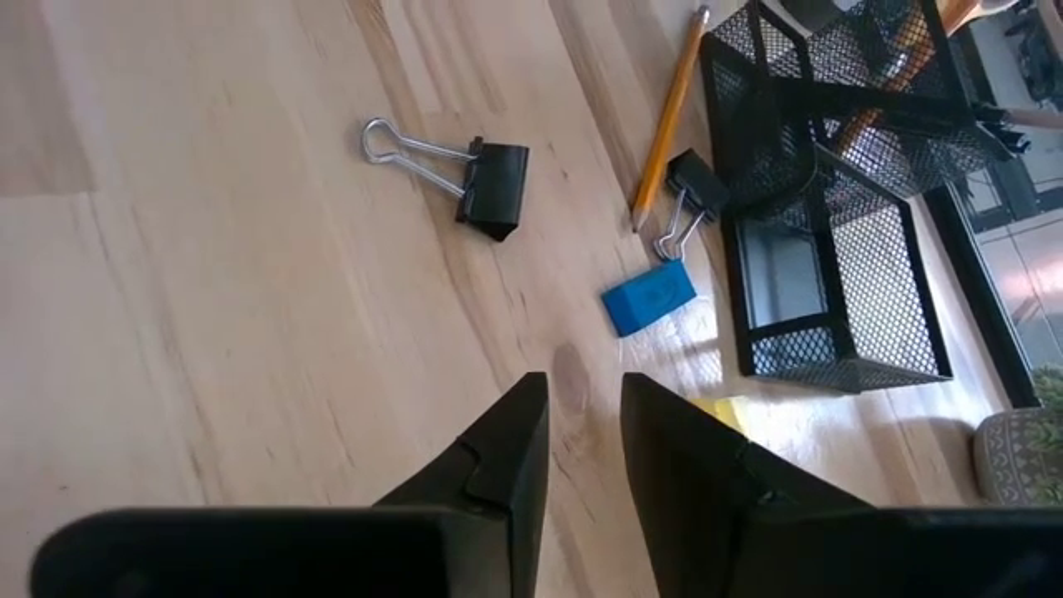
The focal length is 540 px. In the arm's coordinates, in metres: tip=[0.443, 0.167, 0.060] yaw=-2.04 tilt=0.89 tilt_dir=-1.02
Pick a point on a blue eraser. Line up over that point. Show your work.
Blue eraser: pixel (646, 299)
Going straight down, the gripper lands at: (454, 428)
Offset right in the image ≈ 0.080 m
Offset up in the image ≈ 0.057 m
Image right, in the arm's axes = (cos(yaw), sin(yaw)) = (cos(-2.04), sin(-2.04)) = (-0.452, -0.892)
Image up, in the arm's axes = (-sin(yaw), cos(yaw)) = (0.892, -0.452)
Move = offset right × image right + offset up × image up = 0.080 × (-0.452, -0.892) + 0.057 × (0.892, -0.452) = (0.015, -0.097) m
Goal = tip + move = (0.443, 0.167) + (0.015, -0.097) = (0.458, 0.070) m
Distance to move = √(0.015² + (-0.097)²) = 0.098 m
Lined up to begin with (within 0.02 m)? 0.098 ≥ 0.02, so no
